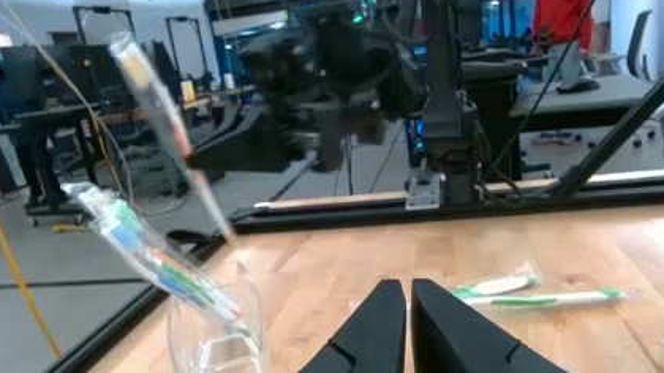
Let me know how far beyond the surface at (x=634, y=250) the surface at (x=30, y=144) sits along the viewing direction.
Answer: Approximately 354.4 centimetres
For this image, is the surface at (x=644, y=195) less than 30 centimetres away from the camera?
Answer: No
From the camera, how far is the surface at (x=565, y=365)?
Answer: Approximately 38.1 centimetres
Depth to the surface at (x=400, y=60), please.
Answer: Approximately 54.1 centimetres
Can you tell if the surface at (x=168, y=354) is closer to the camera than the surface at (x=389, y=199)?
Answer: Yes
